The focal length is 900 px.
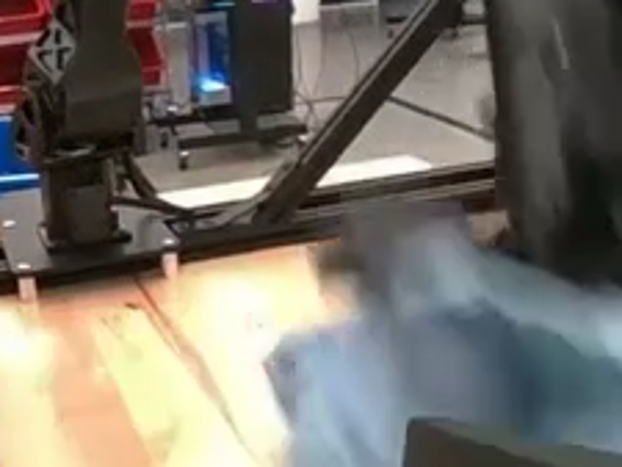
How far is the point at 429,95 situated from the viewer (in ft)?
12.83

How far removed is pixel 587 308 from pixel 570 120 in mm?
56

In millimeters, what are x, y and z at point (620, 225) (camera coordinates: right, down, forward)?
(88, -1, 288)

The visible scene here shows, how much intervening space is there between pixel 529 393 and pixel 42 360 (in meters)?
0.35

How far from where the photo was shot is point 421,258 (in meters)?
0.29

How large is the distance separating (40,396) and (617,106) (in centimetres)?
34.8

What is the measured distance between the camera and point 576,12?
0.29m

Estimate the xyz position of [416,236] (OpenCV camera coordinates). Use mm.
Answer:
(30, 1, 288)

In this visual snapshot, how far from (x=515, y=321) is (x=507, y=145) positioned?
5.5 cm

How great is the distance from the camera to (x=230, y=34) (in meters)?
3.71

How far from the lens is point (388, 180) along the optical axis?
0.81 meters

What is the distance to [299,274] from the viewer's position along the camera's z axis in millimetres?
660

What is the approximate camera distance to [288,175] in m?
0.71

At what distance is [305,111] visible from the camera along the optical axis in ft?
12.79

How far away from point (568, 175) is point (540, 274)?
0.100 feet

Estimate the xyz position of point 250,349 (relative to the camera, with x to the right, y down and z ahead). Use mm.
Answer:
(-39, 71, 551)

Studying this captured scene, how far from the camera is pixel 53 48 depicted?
59.7 centimetres
